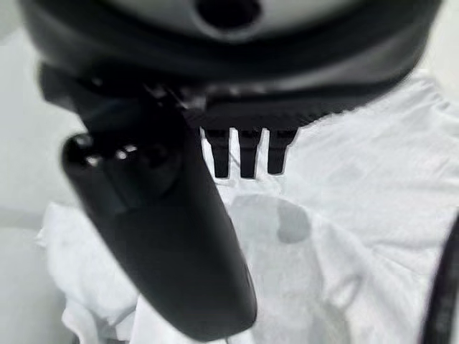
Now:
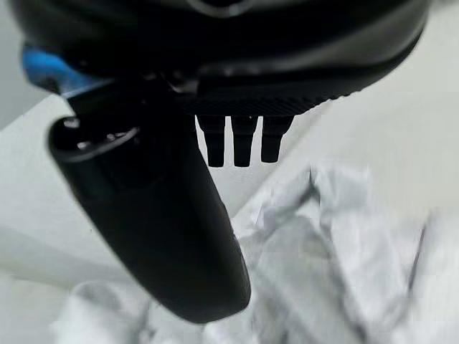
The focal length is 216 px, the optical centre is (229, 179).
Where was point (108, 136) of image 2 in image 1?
on the gripper
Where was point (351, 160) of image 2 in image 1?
hidden
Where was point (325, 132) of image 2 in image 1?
hidden
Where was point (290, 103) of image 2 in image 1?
on the gripper
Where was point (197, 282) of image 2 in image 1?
on the gripper
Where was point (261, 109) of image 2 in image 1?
on the gripper
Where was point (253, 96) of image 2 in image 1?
on the gripper
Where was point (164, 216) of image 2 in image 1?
on the gripper
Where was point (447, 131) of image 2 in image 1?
hidden
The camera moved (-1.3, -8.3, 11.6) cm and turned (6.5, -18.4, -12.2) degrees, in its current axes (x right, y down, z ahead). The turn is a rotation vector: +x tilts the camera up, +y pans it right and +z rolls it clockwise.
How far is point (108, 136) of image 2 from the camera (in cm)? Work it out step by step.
Match in image 1: it moves with the camera, so can't triangulate
Depth by eye ≈ 5.4 cm
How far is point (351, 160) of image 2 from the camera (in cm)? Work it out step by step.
Match in image 1: hidden, so can't triangulate
Depth by eye ≈ 35.8 cm
